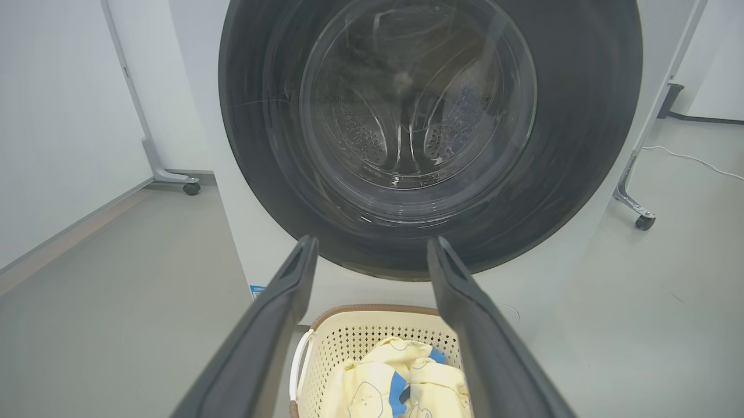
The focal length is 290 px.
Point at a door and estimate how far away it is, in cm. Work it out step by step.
Position in the image: (581, 116)
Endpoints: (228, 140), (625, 140)
Size in pixels = 625 - 228 = 397 px
Physical size ≈ 47.8 cm
Depth = focal length × physical size / size in pixels = 290 × 47.8 / 397 = 34.9 cm
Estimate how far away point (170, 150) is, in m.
1.12
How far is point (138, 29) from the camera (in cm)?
89.4
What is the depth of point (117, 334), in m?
0.60
